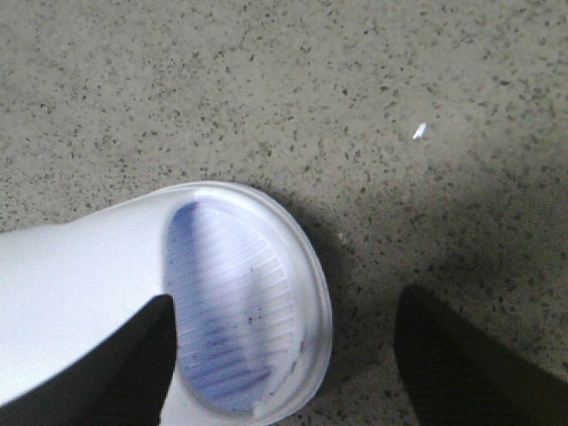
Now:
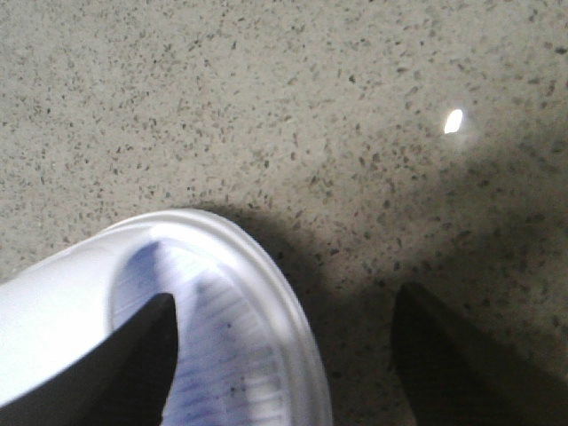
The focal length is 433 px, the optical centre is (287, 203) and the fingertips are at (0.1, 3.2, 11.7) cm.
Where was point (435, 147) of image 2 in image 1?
[404, 149]
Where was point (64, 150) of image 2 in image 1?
[95, 131]
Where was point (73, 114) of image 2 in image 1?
[106, 102]
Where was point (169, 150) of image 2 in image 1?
[188, 137]
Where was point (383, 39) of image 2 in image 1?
[372, 63]
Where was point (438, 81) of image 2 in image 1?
[411, 98]
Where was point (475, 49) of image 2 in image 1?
[441, 76]
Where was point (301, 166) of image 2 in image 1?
[297, 157]
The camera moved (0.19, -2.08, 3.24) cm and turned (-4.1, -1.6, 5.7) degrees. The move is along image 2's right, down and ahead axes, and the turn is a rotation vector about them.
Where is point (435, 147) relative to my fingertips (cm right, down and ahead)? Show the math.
Match in image 1: (404, 149)
Lens distortion: small
Corrected for the turn = (404, 149) rotated by (4.1, 1.6, -5.7) degrees = (411, 104)
Shift in y = 104 - 147 = -43 px
Pixels from centre = 104 - 203 = -99 px
Depth = (focal length * move down - pixels from centre * move ahead) / shift = (433 * (-2.08) - (-99) * 3.24) / (-43) = (-900.64 - (-320.76)) / (-43) = -579.88 / (-43) = 13.5 cm
Right of the camera = (x - centre x) * depth / focal length = (435 - 287) * 13.5 / 433 = 4.6 cm
Down from the camera = (y - centre y) * depth / focal length = (147 - 203) * 13.5 / 433 = -1.7 cm
From the fingertips = (right, down, depth) - fingertips = (4.6, -1.7, 13.5) - (0.1, 3.2, 11.7) = (4.5, -4.9, 1.8) cm
Would the fingertips close on that exact spot? no
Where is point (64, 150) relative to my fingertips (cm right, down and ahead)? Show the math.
Match in image 1: (95, 131)
Lens distortion: small
Corrected for the turn = (95, 131) rotated by (4.1, 1.6, -5.7) degrees = (99, 119)
Shift in x = 99 - 64 = 35 px
Pixels from centre = 99 - 287 = -188 px
Depth = (focal length * move right - pixels from centre * move ahead) / shift = (433 * 0.19 - (-188) * 3.24) / 35 = (82.27 - (-609.12)) / 35 = 691.39 / 35 = 19.8 cm
Right of the camera = (x - centre x) * depth / focal length = (64 - 287) * 19.8 / 433 = -10.2 cm
Down from the camera = (y - centre y) * depth / focal length = (150 - 203) * 19.8 / 433 = -2.4 cm
From the fingertips = (right, down, depth) - fingertips = (-10.2, -2.4, 19.8) - (0.1, 3.2, 11.7) = (-10.3, -5.6, 8.1) cm
Would the fingertips close on that exact spot? no
